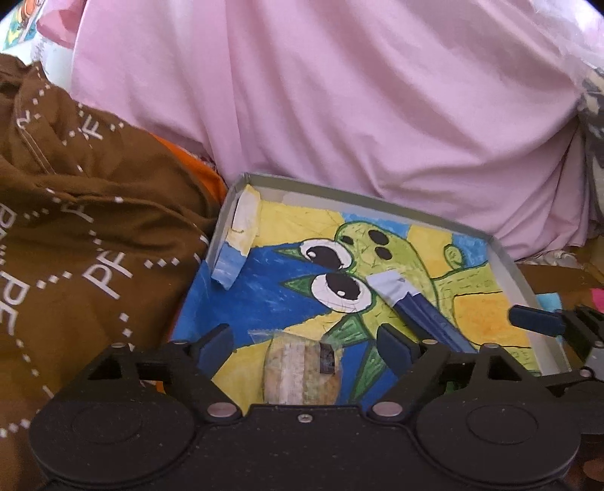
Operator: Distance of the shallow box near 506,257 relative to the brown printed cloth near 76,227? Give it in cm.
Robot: 44.6
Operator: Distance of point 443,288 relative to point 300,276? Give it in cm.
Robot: 15.5
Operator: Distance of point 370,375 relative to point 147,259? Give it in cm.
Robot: 16.9
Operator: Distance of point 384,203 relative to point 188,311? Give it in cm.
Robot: 24.1
